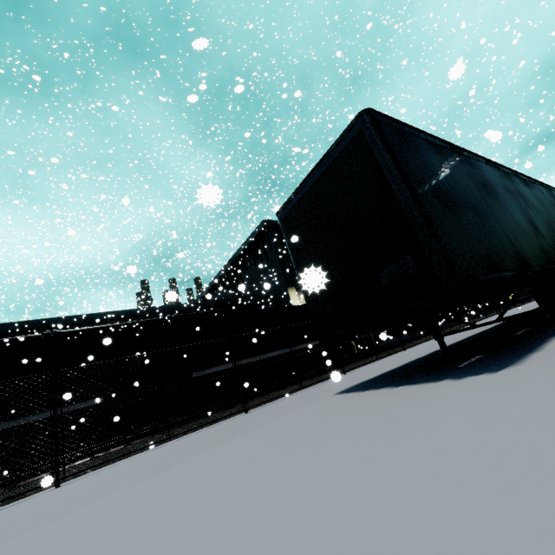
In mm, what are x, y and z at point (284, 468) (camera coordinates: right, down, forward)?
(53, 1374, 1994)

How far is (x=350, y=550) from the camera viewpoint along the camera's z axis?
98 cm

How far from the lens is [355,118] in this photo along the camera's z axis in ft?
13.4

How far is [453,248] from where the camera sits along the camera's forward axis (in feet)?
11.3

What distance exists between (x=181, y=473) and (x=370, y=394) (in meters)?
2.48

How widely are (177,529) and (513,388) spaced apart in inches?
102

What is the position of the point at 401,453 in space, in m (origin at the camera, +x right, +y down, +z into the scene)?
(0.74, 1.05, 1.66)

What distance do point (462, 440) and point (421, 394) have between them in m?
1.46

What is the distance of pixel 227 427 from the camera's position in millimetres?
6266

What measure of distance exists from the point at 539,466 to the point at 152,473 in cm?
493

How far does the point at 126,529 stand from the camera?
1822 millimetres

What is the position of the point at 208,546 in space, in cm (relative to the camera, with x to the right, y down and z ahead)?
(-32, 127, 130)

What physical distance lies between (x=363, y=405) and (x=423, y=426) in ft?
4.62

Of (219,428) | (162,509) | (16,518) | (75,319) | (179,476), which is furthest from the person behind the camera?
(75,319)

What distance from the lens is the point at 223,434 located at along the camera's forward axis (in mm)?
5965

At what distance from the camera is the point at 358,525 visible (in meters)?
1.10

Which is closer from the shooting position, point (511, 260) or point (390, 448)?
point (390, 448)

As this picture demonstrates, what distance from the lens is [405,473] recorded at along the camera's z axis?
4.58 ft

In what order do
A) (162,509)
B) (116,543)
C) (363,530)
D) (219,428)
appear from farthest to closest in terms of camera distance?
(219,428)
(162,509)
(116,543)
(363,530)

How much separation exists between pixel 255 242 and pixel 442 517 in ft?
104

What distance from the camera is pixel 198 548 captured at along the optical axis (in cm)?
132

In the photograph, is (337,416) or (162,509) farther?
(337,416)

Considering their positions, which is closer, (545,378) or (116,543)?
(116,543)
